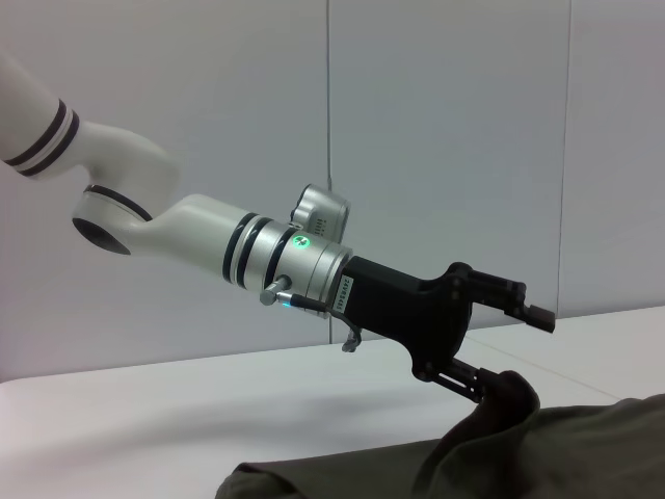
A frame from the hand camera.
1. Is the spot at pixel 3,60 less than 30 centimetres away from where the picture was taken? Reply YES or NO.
NO.
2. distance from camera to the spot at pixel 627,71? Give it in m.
1.013 metres, roughly.
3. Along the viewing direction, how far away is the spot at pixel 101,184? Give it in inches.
The camera is 20.3 inches from the spot at pixel 101,184.
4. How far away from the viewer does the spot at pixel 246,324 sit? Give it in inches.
32.8 inches or so.
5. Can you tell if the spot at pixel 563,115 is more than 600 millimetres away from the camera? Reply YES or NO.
YES.
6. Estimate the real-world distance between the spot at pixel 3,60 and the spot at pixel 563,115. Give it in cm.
Estimated: 79.4 centimetres.
